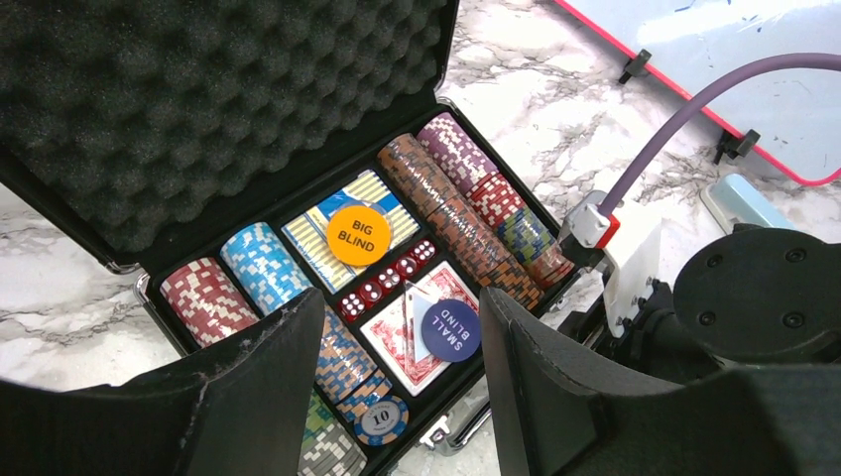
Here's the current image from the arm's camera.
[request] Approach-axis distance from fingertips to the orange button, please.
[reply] 5.5 in more.
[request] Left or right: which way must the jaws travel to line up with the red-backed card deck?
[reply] I'm going with left.
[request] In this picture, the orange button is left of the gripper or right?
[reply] Easy: left.
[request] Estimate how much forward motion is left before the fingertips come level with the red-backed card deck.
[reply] It's 3.1 in.
